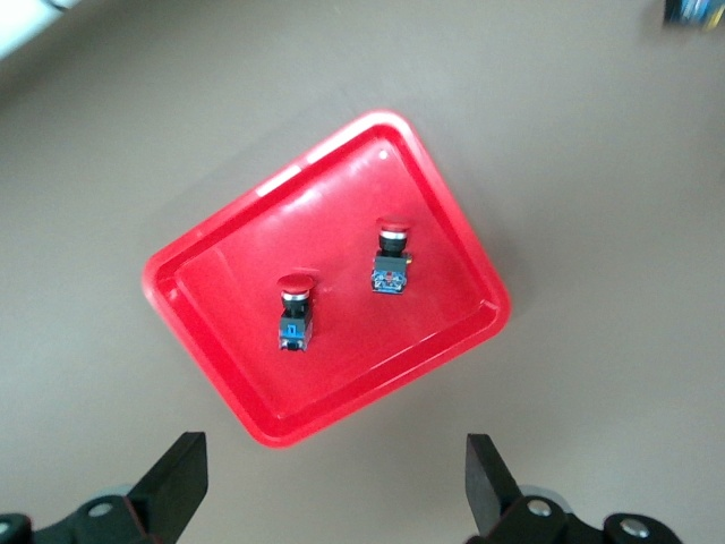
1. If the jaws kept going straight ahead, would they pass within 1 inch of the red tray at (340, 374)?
No
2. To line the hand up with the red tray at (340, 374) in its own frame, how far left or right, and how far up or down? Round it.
Move 2 centimeters to the left and 8 centimeters down.
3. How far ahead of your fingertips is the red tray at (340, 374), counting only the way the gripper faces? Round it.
Close to 34 centimeters.
